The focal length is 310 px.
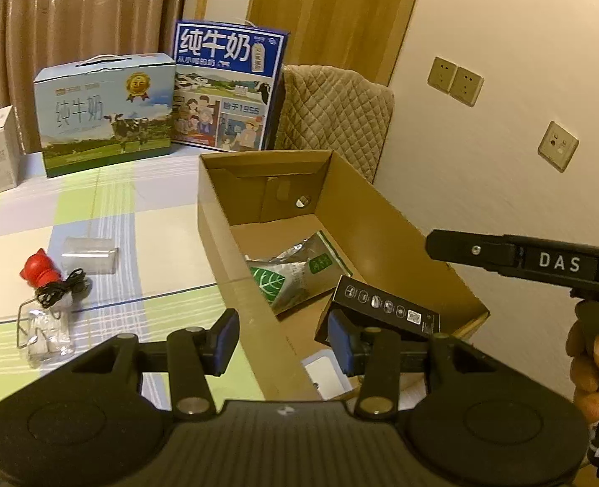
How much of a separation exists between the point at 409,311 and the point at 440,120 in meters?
0.677

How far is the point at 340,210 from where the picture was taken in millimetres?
486

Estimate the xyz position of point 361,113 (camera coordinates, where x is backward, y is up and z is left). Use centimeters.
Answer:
(-84.0, 37.4, -18.1)

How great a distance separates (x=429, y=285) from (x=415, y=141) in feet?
2.163

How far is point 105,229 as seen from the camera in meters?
0.414

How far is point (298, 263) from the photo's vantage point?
1.248ft

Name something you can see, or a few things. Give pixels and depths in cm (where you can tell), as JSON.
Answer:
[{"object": "clear case", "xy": [90, 255]}, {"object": "silver-green foil pouch", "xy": [289, 274], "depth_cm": 36.8}, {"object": "open cardboard box", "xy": [381, 209], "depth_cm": 40.4}, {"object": "black cord", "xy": [50, 294]}, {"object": "black packet", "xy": [385, 309], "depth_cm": 31.8}]

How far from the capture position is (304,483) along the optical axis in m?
0.041

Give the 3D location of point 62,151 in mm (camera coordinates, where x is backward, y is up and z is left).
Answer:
(-443, 172, 441)

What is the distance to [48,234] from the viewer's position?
370 mm

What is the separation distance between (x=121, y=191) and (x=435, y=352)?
21.56 inches

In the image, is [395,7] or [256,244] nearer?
[256,244]

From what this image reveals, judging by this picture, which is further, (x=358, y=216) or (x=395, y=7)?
(x=395, y=7)

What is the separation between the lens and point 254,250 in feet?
1.499

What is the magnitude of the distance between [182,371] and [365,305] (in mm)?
265

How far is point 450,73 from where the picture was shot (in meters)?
0.696

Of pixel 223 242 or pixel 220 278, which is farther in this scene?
pixel 220 278

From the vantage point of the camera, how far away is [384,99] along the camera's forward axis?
855 mm
